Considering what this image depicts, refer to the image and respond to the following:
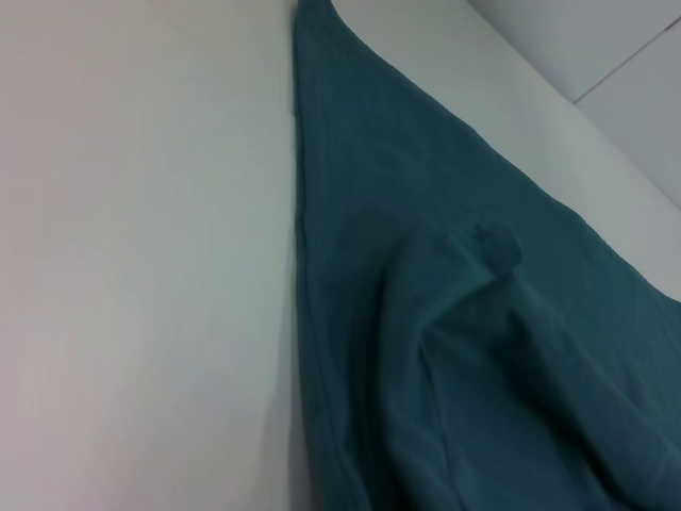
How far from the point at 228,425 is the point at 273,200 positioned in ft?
0.377

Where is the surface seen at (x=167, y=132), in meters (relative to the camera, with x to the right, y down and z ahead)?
(-0.066, -0.051, 0.258)

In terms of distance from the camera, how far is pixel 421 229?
353 mm

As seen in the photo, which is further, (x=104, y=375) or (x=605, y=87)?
(x=605, y=87)

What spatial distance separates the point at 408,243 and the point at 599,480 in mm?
158

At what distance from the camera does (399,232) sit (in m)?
0.336

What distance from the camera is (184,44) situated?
0.305m

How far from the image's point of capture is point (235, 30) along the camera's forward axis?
0.351 metres

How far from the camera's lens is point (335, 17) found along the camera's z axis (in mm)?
449

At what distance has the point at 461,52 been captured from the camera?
2.172 ft

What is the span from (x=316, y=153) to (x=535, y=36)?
2.097 ft

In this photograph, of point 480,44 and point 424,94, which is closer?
point 424,94

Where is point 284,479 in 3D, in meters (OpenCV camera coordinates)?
(-0.015, 0.067, 0.199)

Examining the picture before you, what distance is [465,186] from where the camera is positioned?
1.461ft

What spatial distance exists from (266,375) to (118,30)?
16.2 cm

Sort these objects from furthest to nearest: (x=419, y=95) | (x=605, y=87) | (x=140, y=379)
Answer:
(x=605, y=87)
(x=419, y=95)
(x=140, y=379)

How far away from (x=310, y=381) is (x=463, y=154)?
298 mm

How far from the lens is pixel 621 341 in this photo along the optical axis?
0.490 m

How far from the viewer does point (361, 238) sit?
1.002 ft

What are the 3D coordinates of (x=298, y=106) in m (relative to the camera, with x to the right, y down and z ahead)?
(-0.019, -0.083, 0.351)

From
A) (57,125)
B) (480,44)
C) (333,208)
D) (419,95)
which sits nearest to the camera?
(57,125)

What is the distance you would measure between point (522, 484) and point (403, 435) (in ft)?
0.278

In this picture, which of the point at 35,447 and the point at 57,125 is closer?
the point at 35,447
